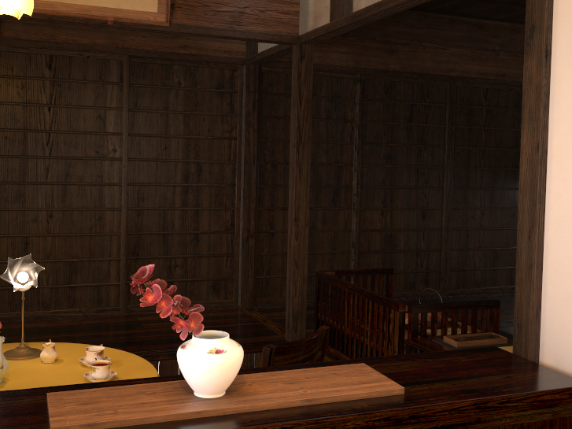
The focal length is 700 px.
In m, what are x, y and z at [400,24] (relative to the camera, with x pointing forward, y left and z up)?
(6.13, -1.01, 1.69)

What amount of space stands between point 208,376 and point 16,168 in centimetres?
374

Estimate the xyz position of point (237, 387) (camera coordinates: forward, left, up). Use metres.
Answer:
(2.07, 0.14, -0.51)

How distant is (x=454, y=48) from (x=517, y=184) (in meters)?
1.48

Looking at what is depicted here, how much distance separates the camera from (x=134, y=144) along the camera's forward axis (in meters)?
5.46

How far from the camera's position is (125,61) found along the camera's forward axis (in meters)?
5.32

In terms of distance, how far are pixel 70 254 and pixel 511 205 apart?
4.08 metres

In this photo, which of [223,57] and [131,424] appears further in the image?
[223,57]

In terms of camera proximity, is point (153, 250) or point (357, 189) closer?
point (153, 250)

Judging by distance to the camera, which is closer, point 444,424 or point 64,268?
point 444,424

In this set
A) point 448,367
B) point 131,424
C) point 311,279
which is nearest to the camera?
point 131,424

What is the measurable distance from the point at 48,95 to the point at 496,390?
411 centimetres

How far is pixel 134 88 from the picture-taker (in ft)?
17.8

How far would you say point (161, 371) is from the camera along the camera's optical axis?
443 centimetres

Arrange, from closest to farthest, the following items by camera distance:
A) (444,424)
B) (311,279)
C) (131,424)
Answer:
(131,424) < (444,424) < (311,279)

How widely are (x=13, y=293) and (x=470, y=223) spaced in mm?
4021

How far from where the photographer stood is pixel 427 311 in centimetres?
360

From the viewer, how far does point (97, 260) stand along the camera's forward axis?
5389mm

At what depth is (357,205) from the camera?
612 cm

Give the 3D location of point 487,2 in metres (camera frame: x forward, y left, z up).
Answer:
(5.75, -1.69, 1.77)

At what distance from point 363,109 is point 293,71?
61.7 inches

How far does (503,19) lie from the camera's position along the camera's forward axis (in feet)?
21.1

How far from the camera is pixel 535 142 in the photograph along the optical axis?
2.45 metres
